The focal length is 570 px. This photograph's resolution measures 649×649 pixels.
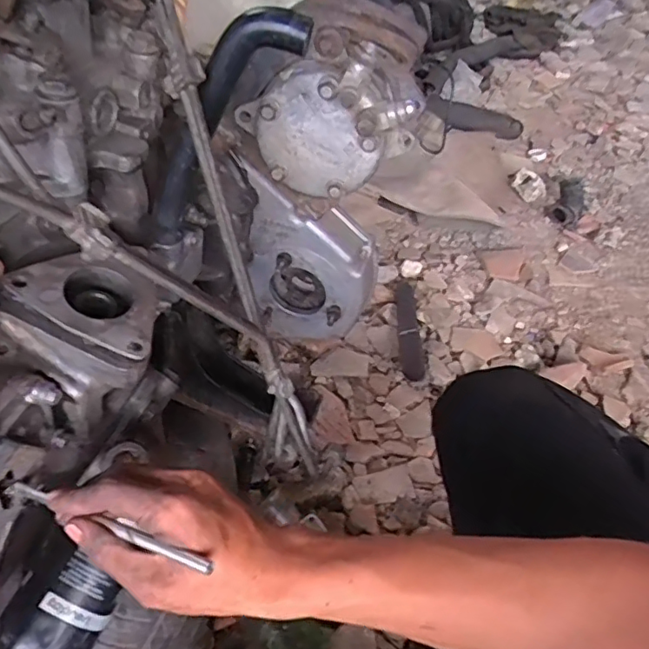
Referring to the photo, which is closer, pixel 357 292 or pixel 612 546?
pixel 612 546

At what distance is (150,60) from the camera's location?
17.34 inches

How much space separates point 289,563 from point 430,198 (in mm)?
930

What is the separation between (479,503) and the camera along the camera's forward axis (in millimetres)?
576

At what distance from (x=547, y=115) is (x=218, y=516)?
4.755 feet

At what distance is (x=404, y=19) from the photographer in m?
1.455

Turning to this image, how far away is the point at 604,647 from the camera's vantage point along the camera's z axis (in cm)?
32.5

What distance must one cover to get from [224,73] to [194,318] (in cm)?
33.5

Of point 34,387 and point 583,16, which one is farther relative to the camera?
point 583,16

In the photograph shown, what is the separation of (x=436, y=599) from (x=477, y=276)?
2.644 feet

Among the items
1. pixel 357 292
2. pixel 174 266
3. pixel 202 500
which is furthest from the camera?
pixel 357 292

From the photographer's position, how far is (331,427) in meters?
0.853

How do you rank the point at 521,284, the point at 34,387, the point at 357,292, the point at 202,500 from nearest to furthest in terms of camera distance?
the point at 202,500, the point at 34,387, the point at 357,292, the point at 521,284

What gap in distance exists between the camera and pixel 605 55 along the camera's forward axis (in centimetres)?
163.5

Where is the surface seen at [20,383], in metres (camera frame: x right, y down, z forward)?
(-0.188, 0.036, 0.353)

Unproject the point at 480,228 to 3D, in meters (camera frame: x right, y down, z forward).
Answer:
(0.312, -0.192, 1.126)

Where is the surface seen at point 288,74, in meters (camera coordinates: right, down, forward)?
(-0.030, -0.204, 0.456)

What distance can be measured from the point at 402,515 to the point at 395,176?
0.685 meters

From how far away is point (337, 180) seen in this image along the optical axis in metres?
0.498

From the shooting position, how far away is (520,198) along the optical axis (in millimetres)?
1186

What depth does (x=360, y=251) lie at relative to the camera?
2.066 ft

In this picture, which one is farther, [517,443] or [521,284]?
[521,284]

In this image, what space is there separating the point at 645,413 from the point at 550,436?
443mm
